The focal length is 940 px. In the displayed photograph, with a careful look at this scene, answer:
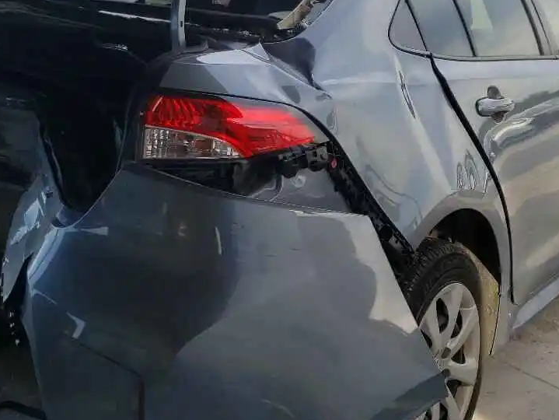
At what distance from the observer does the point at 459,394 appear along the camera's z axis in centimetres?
305

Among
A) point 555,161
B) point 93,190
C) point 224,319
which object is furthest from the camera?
point 555,161

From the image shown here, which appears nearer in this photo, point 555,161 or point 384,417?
point 384,417

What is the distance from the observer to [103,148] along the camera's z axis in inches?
100.0

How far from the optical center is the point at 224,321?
6.65 feet

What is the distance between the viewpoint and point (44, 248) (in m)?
2.28

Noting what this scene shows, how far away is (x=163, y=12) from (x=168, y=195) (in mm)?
908

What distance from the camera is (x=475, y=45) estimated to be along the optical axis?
10.3ft

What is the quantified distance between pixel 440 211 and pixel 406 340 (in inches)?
22.1

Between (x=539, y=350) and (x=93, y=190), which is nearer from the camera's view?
(x=93, y=190)

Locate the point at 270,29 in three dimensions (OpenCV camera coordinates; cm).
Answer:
(-2, -48, 247)

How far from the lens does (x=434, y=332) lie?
9.15ft

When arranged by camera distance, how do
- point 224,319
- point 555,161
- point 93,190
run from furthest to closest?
point 555,161 → point 93,190 → point 224,319

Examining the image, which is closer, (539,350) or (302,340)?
(302,340)

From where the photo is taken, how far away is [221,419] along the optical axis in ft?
6.67

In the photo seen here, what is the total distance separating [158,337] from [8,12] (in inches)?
45.5

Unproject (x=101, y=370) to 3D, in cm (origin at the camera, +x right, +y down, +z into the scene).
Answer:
(-40, 36, 212)

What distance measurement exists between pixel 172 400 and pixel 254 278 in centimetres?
32

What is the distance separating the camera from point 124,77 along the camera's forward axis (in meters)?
2.53

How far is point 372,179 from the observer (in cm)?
240

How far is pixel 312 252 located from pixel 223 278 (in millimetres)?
215

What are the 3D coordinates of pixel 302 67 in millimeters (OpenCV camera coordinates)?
(57, -354, 2330)

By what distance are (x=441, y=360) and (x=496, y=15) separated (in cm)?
131
